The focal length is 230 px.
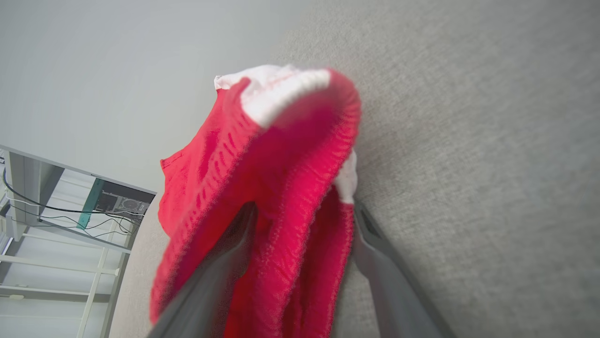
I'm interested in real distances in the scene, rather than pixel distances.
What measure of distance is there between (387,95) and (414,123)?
21mm

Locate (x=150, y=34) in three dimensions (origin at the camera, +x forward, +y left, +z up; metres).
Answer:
(0.490, 0.317, 0.286)

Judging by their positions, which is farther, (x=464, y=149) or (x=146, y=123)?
(x=146, y=123)

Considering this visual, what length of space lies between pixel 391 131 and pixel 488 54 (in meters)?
0.038

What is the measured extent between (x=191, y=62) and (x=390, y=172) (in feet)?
1.973

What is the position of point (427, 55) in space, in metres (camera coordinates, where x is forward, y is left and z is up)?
(0.090, -0.051, 0.044)

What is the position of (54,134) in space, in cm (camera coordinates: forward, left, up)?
(65.4, 71.4, 9.7)

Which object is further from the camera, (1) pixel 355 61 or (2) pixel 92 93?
(2) pixel 92 93

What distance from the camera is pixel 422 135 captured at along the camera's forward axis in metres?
0.079

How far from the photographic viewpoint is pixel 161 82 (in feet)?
1.901

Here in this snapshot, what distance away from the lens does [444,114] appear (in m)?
0.076

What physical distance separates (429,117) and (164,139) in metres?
0.802

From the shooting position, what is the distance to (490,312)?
0.169ft

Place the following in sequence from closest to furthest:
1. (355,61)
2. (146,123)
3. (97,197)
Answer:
(355,61) → (146,123) → (97,197)

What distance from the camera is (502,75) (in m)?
0.067

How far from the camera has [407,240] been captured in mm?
70

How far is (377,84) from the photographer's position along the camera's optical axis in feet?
0.342

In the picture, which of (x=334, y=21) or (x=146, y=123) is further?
(x=146, y=123)

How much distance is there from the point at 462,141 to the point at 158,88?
0.690m

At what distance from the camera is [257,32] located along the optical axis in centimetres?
50.7

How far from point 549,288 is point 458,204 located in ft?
0.083

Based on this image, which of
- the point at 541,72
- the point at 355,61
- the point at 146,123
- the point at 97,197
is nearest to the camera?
the point at 541,72

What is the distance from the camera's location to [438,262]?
62mm
